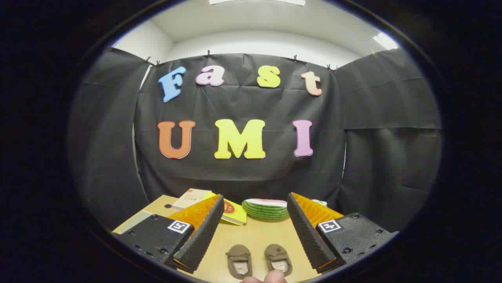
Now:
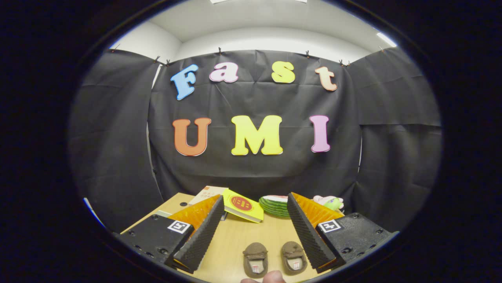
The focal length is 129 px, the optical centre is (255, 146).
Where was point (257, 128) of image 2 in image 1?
[240, 132]
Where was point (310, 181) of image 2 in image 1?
[293, 185]
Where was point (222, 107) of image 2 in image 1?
[207, 110]
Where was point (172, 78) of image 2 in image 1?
[160, 80]
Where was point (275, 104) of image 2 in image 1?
[259, 108]
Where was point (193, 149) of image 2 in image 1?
[177, 152]
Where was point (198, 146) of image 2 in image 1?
[182, 149]
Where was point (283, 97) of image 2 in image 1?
[267, 101]
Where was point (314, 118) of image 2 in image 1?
[297, 123]
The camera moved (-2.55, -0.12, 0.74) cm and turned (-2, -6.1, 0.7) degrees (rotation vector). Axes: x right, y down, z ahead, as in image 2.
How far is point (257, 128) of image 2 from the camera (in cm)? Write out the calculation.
In image 1: (240, 132)
Lens distortion: small
Without the rotation = (240, 132) rotated by (2, 6.1, -0.7) degrees = (254, 128)
Disparity in x = 254 - 257 = -3 px, too small to triangulate
Estimated depth: about 86.9 cm
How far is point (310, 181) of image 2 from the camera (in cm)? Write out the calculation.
In image 1: (293, 185)
Lens distortion: too large to triangulate
Estimated depth: about 88.2 cm
